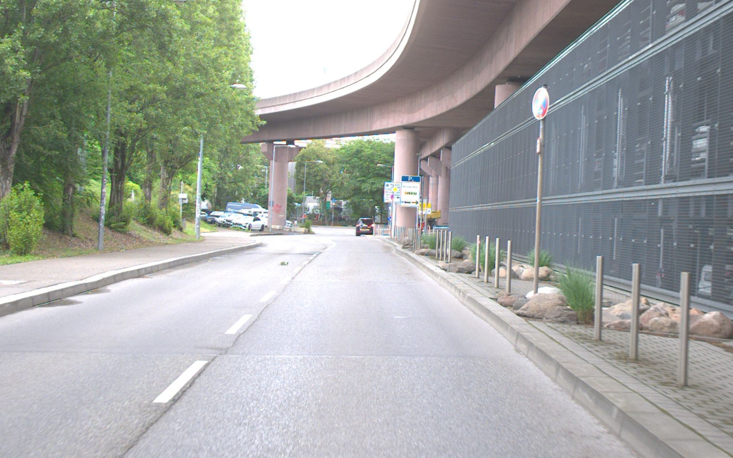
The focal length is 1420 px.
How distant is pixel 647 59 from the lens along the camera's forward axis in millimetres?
28014

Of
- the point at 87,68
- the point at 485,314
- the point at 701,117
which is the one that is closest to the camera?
the point at 485,314

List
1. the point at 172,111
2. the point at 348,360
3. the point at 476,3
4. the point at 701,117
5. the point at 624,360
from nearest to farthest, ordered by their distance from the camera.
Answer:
1. the point at 624,360
2. the point at 348,360
3. the point at 701,117
4. the point at 172,111
5. the point at 476,3

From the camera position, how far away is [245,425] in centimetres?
1004

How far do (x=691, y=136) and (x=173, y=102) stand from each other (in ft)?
123

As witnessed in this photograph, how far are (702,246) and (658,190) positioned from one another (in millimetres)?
3755

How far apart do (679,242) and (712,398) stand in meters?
14.2

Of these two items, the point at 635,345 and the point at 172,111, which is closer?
the point at 635,345

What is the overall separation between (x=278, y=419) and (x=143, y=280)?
18.8 meters

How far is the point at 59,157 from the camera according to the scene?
4384cm

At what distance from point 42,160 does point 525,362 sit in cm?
2790

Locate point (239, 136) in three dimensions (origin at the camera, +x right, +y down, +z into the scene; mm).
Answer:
(-6929, -5057, 77659)

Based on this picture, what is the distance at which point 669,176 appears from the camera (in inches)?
998

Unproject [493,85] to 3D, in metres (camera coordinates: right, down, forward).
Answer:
(6.93, -7.84, 77.78)

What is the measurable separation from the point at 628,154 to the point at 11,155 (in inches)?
718

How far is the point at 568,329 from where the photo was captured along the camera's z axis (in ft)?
54.2

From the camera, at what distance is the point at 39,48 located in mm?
36654

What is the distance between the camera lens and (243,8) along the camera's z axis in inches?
2751

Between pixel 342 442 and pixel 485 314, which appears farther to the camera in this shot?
pixel 485 314

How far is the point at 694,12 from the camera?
23.6 metres

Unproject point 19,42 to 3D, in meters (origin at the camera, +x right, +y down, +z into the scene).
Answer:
(-8.79, -4.68, 35.90)

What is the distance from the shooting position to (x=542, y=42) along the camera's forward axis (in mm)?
54598

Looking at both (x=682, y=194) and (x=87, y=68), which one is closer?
(x=682, y=194)
